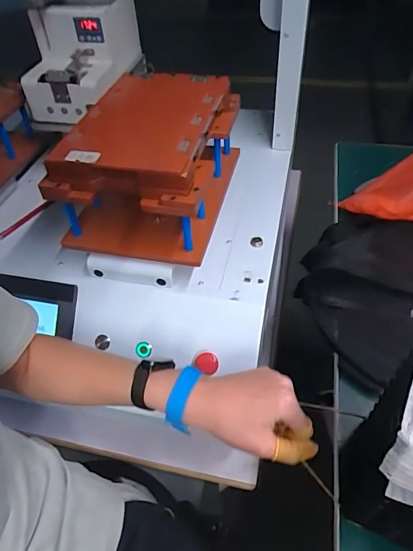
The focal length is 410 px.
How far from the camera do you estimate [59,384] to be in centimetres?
44.8

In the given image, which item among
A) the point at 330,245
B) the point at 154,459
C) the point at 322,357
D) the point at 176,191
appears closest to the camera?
the point at 176,191

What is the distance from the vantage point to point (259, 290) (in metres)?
0.542

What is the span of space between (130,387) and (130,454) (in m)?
0.232

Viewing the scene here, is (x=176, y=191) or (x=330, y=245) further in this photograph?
(x=330, y=245)

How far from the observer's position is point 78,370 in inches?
17.40

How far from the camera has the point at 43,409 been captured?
615 millimetres

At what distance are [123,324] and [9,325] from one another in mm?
182

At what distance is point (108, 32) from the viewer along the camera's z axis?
2.145 ft

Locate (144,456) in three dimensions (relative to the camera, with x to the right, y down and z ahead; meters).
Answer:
(-0.091, 0.265, 0.602)

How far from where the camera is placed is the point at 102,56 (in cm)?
65.5

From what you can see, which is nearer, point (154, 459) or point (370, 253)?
point (370, 253)

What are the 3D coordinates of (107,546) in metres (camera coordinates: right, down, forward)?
(-0.106, 0.291, 0.441)

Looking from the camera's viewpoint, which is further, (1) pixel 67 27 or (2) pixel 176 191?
(1) pixel 67 27

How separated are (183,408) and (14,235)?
438mm

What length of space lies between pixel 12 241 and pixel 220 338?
15.26 inches

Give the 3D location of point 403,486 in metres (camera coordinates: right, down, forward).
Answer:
(0.115, 0.123, 0.239)

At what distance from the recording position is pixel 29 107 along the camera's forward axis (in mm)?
673

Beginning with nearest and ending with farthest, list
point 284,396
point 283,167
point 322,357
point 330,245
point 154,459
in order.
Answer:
1. point 284,396
2. point 330,245
3. point 154,459
4. point 283,167
5. point 322,357

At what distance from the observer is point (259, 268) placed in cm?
55.9

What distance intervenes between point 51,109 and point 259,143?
37.6cm

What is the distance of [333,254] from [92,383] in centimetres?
31.2

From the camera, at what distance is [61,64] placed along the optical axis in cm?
65.5
